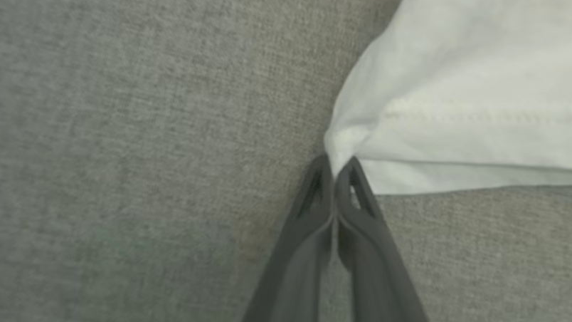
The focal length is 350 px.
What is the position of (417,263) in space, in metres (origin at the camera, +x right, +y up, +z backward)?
(0.038, -0.030, -0.098)

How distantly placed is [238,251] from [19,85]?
68mm

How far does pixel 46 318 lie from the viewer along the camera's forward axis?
8.9 centimetres

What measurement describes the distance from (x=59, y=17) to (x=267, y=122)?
0.059 metres

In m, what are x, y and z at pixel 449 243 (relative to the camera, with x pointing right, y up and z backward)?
(0.049, -0.025, -0.099)

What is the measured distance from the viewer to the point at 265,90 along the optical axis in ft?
0.316

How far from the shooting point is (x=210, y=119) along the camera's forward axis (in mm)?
94

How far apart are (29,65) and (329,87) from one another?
0.250ft

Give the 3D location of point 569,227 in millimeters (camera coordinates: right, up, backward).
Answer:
(92, -22, -103)

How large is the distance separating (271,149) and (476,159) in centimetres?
6.1

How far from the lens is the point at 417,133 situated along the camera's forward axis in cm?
9.7

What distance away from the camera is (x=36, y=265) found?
3.49 inches

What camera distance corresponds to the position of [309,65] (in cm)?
9.8

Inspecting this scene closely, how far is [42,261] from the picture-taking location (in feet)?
0.291

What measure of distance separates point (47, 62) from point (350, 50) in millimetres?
79

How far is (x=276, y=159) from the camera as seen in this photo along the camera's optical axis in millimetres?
95

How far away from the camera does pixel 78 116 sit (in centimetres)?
9.1
